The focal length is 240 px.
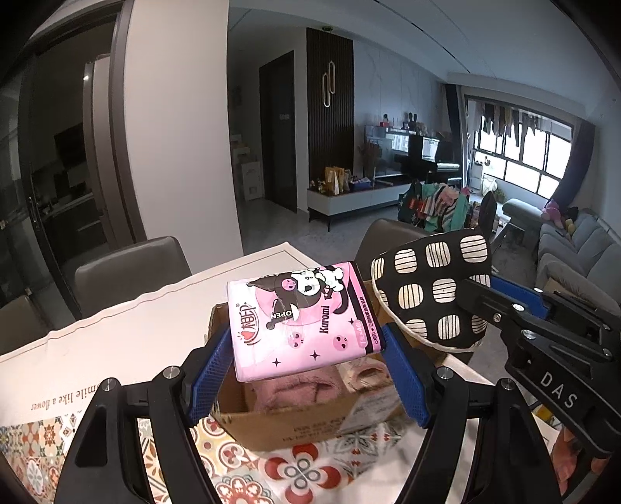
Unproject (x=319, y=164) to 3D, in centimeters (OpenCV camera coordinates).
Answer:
(12.9, -110.7, 249.8)

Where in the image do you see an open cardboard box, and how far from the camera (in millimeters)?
(294, 427), 190 millimeters

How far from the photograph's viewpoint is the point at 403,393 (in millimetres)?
79

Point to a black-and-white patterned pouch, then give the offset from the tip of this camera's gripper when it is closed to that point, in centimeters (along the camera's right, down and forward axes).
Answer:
(431, 295), offset (7.8, -1.5, 0.5)

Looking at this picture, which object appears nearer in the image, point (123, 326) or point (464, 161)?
point (123, 326)

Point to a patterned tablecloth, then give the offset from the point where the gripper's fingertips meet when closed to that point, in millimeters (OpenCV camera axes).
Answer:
[116, 341], offset (-415, 134, 244)

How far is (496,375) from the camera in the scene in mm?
935

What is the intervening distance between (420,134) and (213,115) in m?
3.303

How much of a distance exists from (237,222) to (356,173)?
1920mm

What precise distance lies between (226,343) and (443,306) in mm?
126

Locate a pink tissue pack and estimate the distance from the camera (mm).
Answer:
[299,322], 106 mm

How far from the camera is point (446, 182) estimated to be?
323.6 centimetres

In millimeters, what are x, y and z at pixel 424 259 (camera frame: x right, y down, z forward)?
(73, -3, 137)

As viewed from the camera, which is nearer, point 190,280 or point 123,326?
point 123,326

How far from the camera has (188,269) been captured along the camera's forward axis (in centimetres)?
59.0

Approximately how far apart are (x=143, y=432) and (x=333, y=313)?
37.3cm

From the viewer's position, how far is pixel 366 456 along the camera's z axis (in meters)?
0.230

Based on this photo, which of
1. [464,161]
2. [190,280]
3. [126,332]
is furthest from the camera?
[464,161]

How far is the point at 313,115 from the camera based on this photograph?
2168 mm

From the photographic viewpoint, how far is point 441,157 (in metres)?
3.537

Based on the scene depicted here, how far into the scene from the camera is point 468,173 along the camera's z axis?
3929 mm
